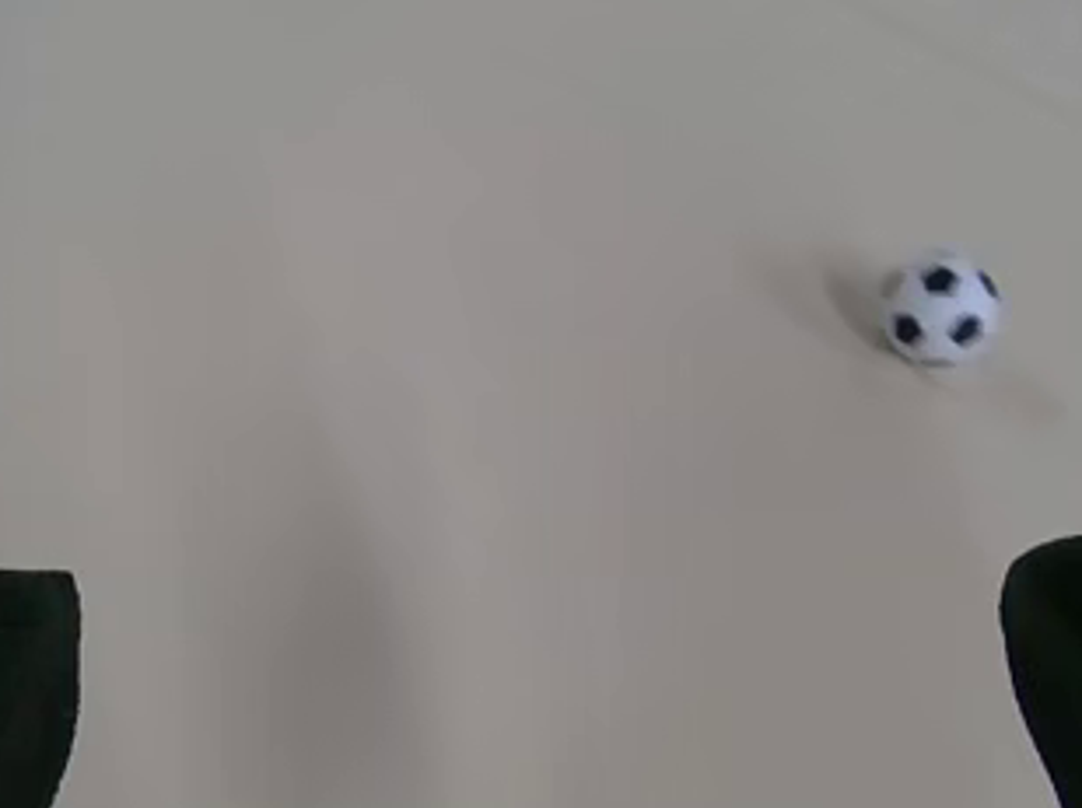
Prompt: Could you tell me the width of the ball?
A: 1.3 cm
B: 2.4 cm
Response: B

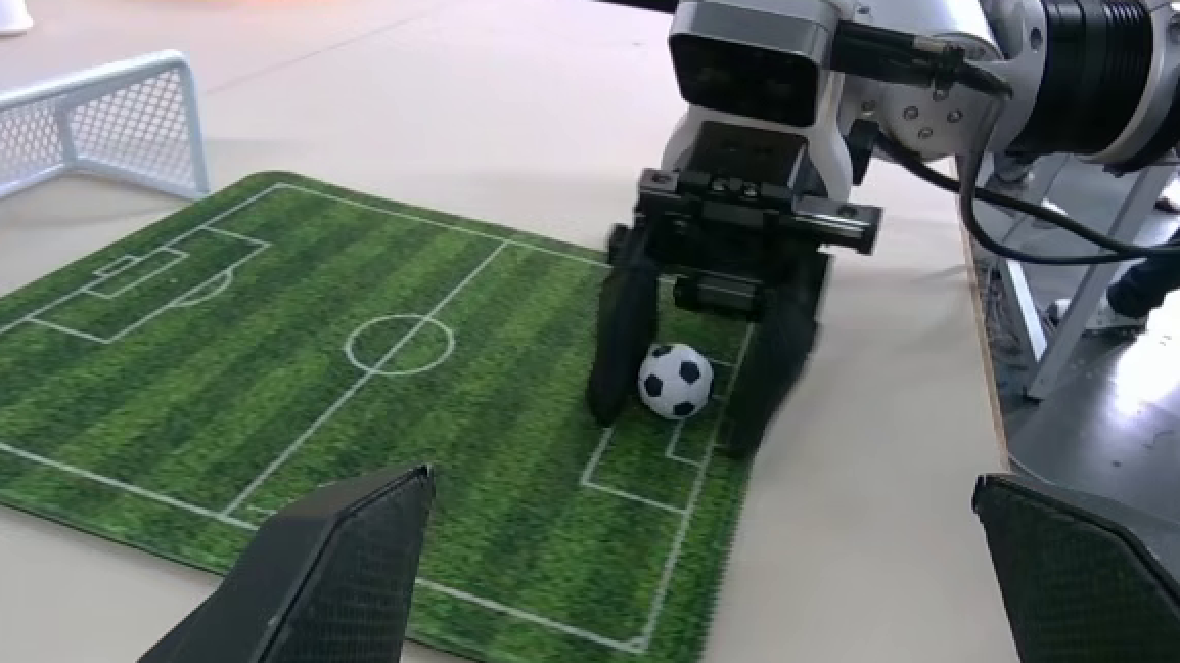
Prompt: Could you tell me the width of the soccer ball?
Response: 2.2 cm

